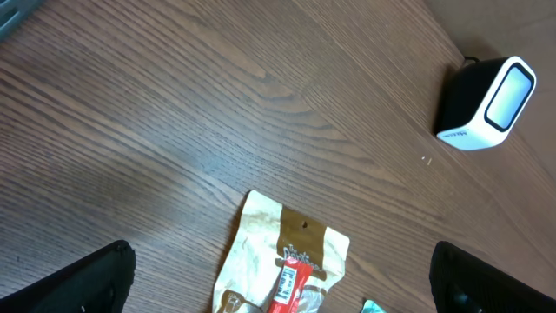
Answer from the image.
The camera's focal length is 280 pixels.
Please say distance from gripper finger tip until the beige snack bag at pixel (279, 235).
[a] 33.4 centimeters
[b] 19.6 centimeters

[b] 19.6 centimeters

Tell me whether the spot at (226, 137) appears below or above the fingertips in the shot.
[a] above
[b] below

[a] above

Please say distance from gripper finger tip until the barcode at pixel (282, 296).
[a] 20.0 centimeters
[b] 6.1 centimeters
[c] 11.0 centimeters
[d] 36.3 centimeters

[a] 20.0 centimeters

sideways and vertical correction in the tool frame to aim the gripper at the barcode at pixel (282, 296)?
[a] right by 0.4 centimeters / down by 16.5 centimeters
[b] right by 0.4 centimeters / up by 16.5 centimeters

[a] right by 0.4 centimeters / down by 16.5 centimeters

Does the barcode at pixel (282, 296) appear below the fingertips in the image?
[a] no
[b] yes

[b] yes

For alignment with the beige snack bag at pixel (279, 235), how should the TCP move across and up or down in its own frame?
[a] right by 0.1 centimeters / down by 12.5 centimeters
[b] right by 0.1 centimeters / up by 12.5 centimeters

[a] right by 0.1 centimeters / down by 12.5 centimeters

